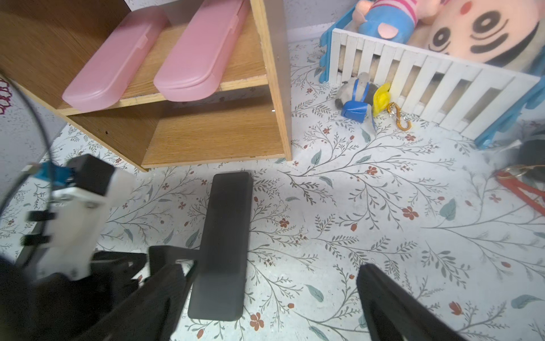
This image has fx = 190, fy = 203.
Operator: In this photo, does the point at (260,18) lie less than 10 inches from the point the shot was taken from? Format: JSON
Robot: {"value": true}
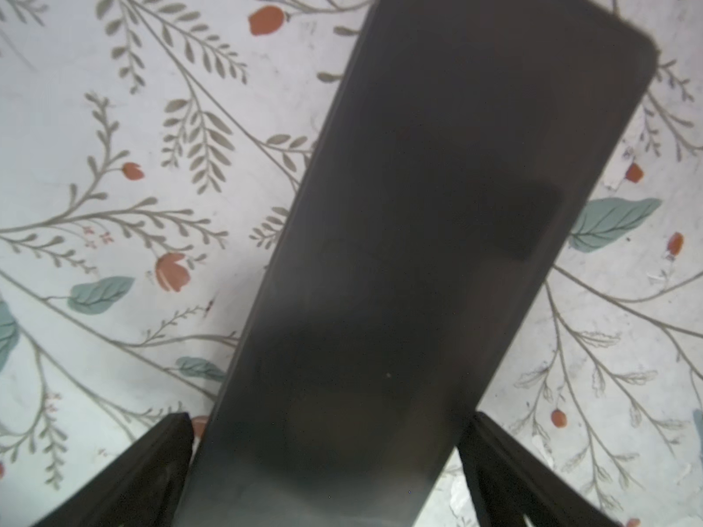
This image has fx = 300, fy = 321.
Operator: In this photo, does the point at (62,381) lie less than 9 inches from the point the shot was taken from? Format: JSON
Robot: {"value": true}
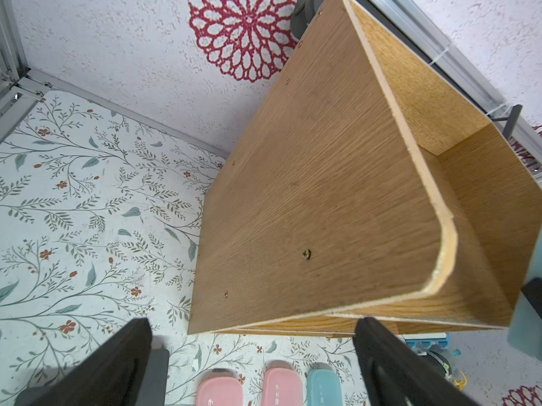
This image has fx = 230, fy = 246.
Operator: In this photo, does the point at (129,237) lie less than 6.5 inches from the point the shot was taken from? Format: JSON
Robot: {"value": false}
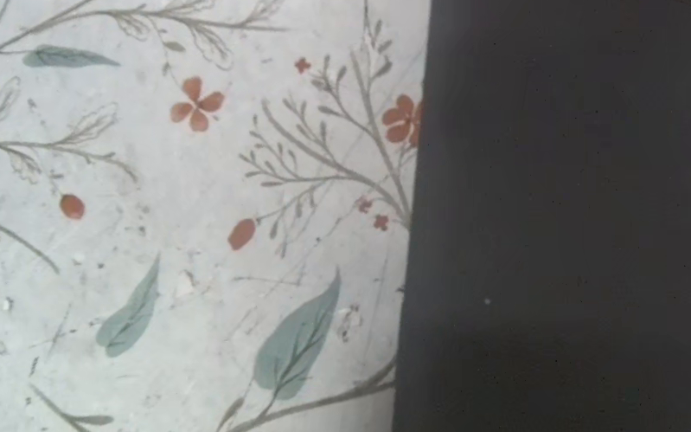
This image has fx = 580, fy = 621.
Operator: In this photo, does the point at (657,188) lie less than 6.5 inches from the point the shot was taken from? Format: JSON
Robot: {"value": true}
